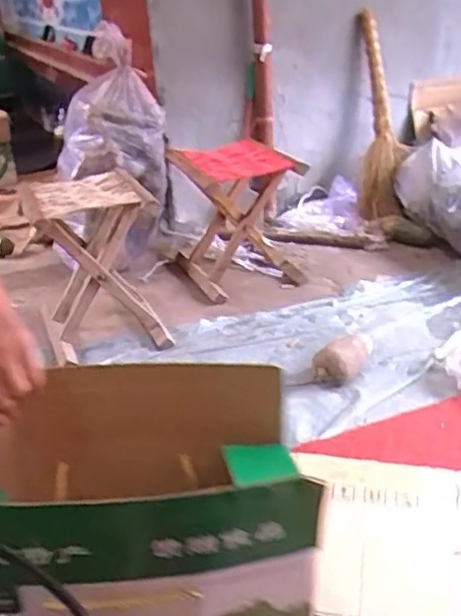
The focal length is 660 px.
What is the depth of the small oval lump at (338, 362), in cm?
127.3
